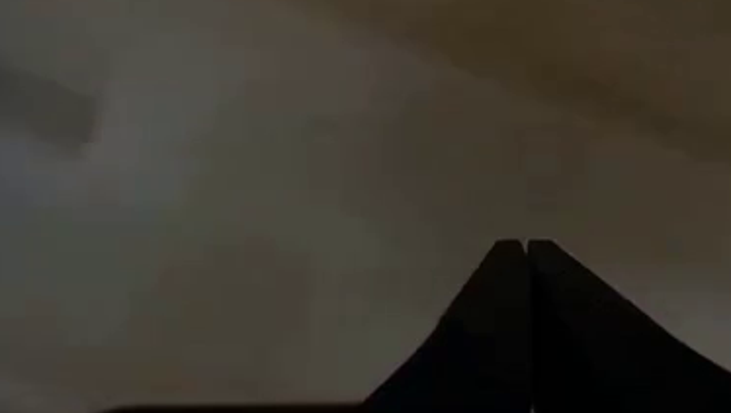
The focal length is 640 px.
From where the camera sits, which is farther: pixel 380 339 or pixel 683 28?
pixel 380 339

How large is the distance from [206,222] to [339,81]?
1.48 inches

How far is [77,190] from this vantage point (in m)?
0.130

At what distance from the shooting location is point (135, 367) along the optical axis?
13.8 cm

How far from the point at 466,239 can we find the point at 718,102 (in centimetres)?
5.3

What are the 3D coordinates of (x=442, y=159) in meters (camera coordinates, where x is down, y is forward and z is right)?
(-0.009, 0.117, 0.015)

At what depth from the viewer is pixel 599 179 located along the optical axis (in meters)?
0.114

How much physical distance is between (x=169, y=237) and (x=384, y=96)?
0.163ft

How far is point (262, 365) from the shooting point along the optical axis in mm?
134

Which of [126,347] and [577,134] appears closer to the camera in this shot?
[577,134]

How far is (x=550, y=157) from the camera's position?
114 millimetres

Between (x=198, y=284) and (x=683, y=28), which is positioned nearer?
(x=683, y=28)

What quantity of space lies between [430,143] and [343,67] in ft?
0.069

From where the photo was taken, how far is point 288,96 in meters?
0.118

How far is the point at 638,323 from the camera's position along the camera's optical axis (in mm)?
70

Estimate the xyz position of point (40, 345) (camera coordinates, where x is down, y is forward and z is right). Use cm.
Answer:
(2.7, 14.0, -6.4)

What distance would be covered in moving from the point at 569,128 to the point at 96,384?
0.107 meters

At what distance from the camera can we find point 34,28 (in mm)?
122

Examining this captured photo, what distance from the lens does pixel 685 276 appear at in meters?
0.116

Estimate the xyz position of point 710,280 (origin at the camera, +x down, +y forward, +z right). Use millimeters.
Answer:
(15, 116, 67)
